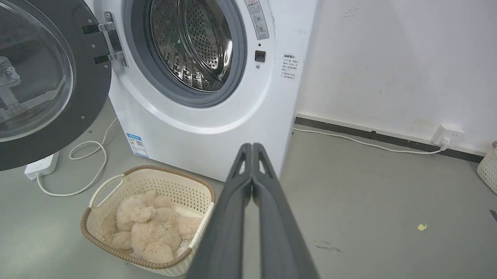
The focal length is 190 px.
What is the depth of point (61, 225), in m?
0.575
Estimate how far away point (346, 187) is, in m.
0.740
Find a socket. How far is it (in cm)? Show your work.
Pixel: (449, 132)
Edges: (436, 129), (458, 143)
Apparent span = √((458 − 436)² + (143 − 129)²) = 26 px
True span ≈ 11.2 cm
Depth = focal length × true span / apparent span = 190 × 11.2 / 26 = 81.8 cm
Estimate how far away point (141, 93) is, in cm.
59.8
